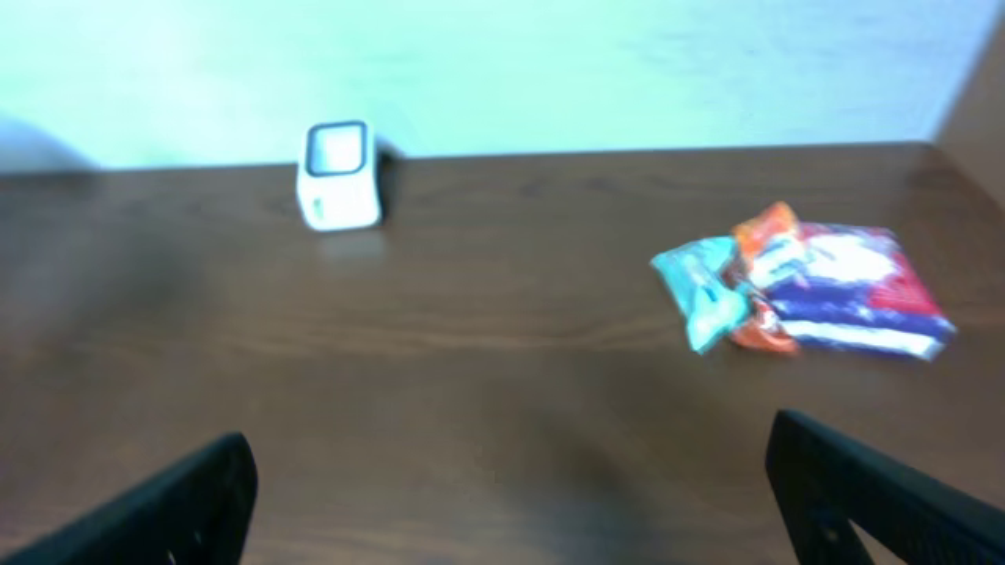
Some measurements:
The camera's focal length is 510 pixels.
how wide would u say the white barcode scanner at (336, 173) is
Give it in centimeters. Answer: 9.1
